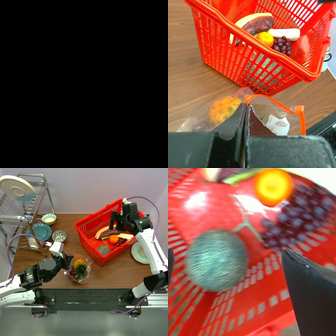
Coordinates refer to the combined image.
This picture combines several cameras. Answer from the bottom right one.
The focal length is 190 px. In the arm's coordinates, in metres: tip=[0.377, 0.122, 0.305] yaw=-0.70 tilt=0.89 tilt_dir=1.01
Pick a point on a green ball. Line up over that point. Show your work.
Green ball: at (214, 259)
Where the gripper would land: (250, 237)
Gap right in the image ≈ -0.052 m
Gap up in the image ≈ -0.033 m
Image right, in the arm's axes = (cos(yaw), sin(yaw)) = (cos(-0.70), sin(-0.70)) = (0.765, -0.644)
Image up, in the arm's axes = (-sin(yaw), cos(yaw)) = (0.644, 0.765)
Move = gap right × image right + gap up × image up = -0.052 × (0.765, -0.644) + (-0.033) × (0.644, 0.765) = (-0.061, 0.008) m
Target = tip + move = (0.377, 0.122) + (-0.061, 0.008) = (0.316, 0.130) m
Length of the move = √((-0.061)² + 0.008²) = 0.062 m
Lined up before moving (within 0.02 m)? 0.062 ≥ 0.02, so no
